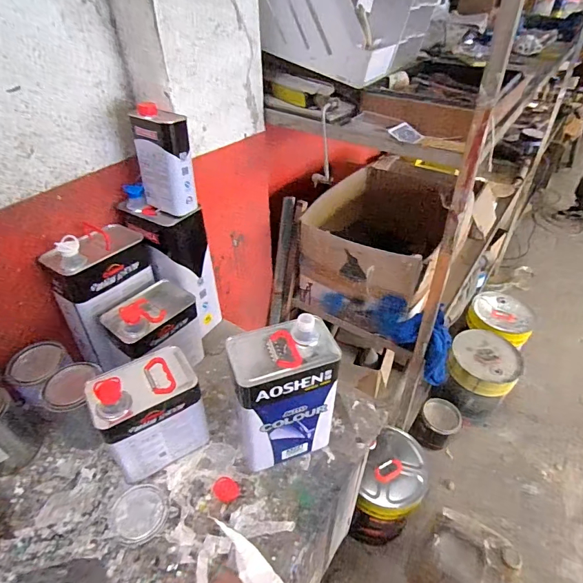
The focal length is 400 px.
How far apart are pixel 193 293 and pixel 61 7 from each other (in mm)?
538

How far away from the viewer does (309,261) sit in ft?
3.802

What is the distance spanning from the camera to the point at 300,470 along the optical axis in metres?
0.735

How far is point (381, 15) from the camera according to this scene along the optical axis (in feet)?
2.994

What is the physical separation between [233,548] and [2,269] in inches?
25.15

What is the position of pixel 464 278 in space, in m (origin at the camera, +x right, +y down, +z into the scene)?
(0.610, -0.047, 1.395)

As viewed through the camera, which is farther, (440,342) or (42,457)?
(440,342)

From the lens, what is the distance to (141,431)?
63.4 cm

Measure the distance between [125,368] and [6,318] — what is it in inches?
12.66

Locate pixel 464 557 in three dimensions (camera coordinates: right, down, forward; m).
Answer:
(0.468, 0.719, 1.071)

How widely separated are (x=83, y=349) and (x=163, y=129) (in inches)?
18.38

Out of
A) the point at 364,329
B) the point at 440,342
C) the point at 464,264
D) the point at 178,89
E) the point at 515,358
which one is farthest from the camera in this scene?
the point at 515,358

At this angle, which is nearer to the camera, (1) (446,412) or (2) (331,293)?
(2) (331,293)

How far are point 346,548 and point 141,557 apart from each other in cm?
92.3

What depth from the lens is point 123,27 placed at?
2.286ft

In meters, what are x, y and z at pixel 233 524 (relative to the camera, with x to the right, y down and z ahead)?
(-0.097, 0.388, 0.659)

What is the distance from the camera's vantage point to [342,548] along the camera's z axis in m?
1.311

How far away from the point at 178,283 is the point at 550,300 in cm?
225.5

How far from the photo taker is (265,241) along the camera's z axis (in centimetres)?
118.1

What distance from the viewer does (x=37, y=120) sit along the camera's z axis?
26.13 inches

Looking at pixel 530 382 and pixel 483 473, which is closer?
pixel 483 473

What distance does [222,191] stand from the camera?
94.7cm

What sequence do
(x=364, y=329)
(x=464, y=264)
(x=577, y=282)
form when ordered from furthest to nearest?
(x=577, y=282), (x=464, y=264), (x=364, y=329)
